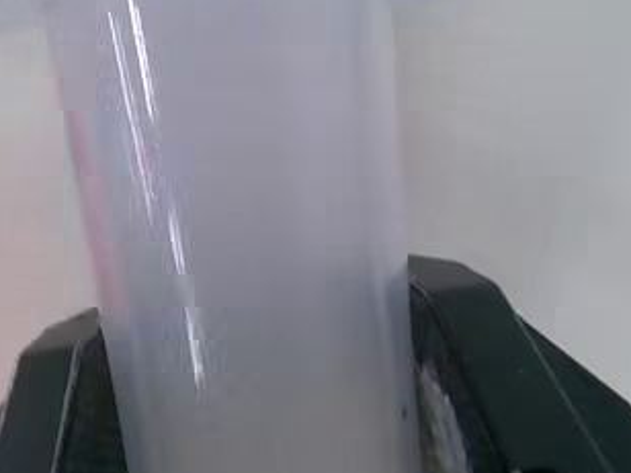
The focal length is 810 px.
From the lens, the syringe seen at (236, 295) is about 7.6 centimeters away.
In this image, the depth of point (384, 134) is roughly 8.4 centimeters.
From the look of it, point (125, 242) is 7.7 centimeters from the camera.
The z-distance from the camera to point (103, 328) is 8.0 centimeters.
The camera is separated from point (259, 285) by 7.7 centimeters.
The depth of point (199, 168) is 7.6 centimeters.
